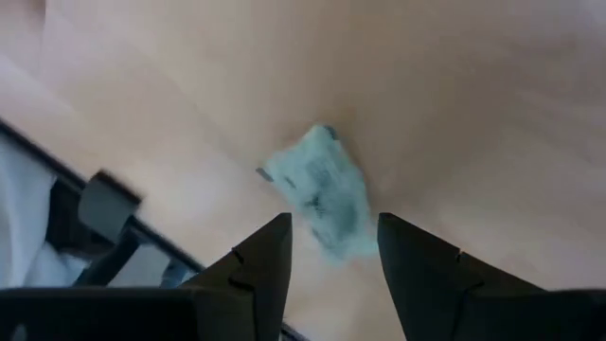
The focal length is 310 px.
<question>How far does the camera sit from the spot at x=332, y=298, in cm?</question>
<answer>Roughly 16.2 cm</answer>
<question>What's the range from the camera to the spot at x=402, y=43, in cm?</question>
<answer>Roughly 7.7 cm</answer>
<question>Please tell me the depth of the spot at x=295, y=229 as seen from the camera. Report lengths in cm.</question>
<answer>Roughly 13.6 cm</answer>
<question>depth of the spot at x=256, y=64
Report lengths in cm.</question>
<answer>Roughly 9.4 cm</answer>
<question>What's the camera's distance to the spot at x=208, y=24, in cm?</question>
<answer>Roughly 9.1 cm</answer>
<question>Depth of the spot at x=564, y=190 from the viewer, in cm?</question>
<answer>Roughly 8.7 cm</answer>
